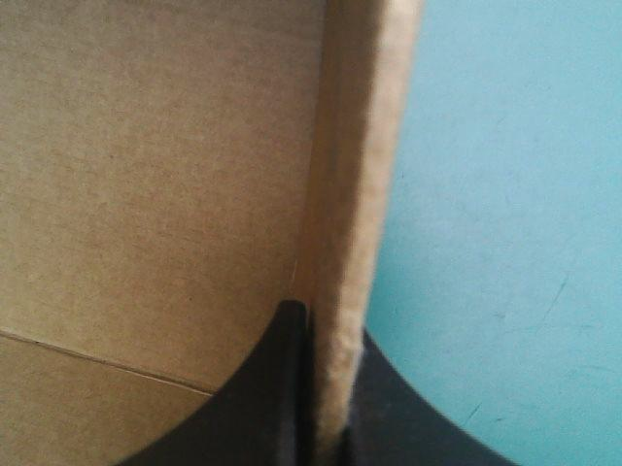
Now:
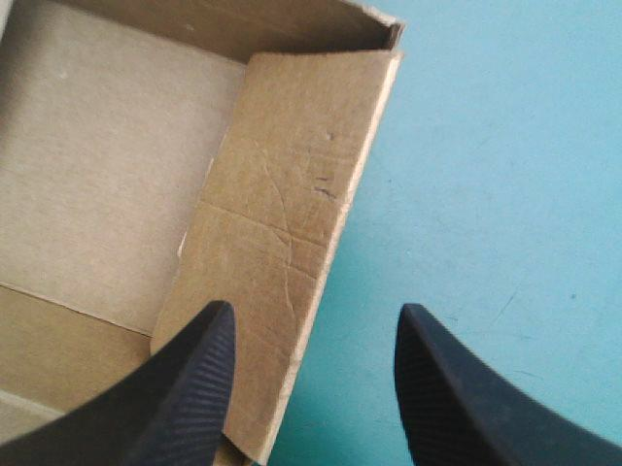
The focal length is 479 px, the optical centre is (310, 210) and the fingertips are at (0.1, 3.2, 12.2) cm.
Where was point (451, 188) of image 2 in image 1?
[472, 174]
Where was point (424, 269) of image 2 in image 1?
[457, 265]
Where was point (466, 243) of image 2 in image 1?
[499, 231]
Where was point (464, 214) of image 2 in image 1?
[490, 199]
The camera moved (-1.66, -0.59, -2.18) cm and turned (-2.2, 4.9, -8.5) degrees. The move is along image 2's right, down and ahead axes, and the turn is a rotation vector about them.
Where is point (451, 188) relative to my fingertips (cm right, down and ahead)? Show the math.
Same point in image 1: (472, 174)
Lens distortion: small
Without the rotation = (472, 174) rotated by (2.2, -4.9, 8.5) degrees = (433, 177)
Shift in x = 433 - 451 = -18 px
Pixels from centre = 433 - 310 = 123 px
Depth = (focal length × move right - pixels from centre × move ahead) / shift = (479 × (-1.66) - 123 × (-2.18)) / (-18) = (-795.14 - (-268.14)) / (-18) = -527 / (-18) = 29.3 cm
Right of the camera = (x - centre x) × depth / focal length = (451 - 310) × 29.3 / 479 = 8.6 cm
Down from the camera = (y - centre y) × depth / focal length = (188 - 210) × 29.3 / 479 = -1.3 cm
Offset = (right, down, depth) - fingertips = (8.6, -1.3, 29.3) - (0.1, 3.2, 12.2) = (8.5, -4.5, 17.1) cm
Would closing now pinch that exact spot? no
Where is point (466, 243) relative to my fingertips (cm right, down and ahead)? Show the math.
Same point in image 1: (499, 231)
Lens distortion: small
Without the rotation = (499, 231) rotated by (2.2, -4.9, 8.5) degrees = (449, 236)
Shift in x = 449 - 466 = -17 px
Pixels from centre = 449 - 310 = 139 px
Depth = (focal length × move right - pixels from centre × move ahead) / shift = (479 × (-1.66) - 139 × (-2.18)) / (-17) = (-795.14 - (-303.02)) / (-17) = -492.12 / (-17) = 28.9 cm
Right of the camera = (x - centre x) × depth / focal length = (466 - 310) × 28.9 / 479 = 9.4 cm
Down from the camera = (y - centre y) × depth / focal length = (243 - 210) × 28.9 / 479 = 2.0 cm
Offset = (right, down, depth) - fingertips = (9.4, 2.0, 28.9) - (0.1, 3.2, 12.2) = (9.3, -1.2, 16.7) cm
Would closing now pinch that exact spot? no
